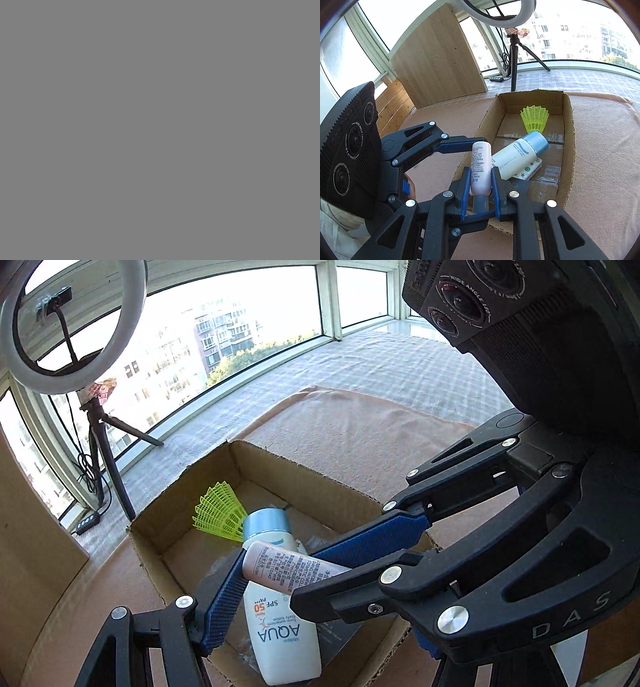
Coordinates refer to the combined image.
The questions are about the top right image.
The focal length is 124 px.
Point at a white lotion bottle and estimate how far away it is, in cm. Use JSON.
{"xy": [517, 158], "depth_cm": 17.2}
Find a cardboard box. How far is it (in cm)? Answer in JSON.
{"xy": [569, 139], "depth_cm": 16.4}
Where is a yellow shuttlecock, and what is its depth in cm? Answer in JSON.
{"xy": [535, 118], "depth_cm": 21.6}
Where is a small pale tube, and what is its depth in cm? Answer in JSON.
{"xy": [481, 168], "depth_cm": 11.2}
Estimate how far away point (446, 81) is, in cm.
49.6
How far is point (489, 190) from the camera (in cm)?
10.2
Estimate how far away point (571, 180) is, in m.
0.114
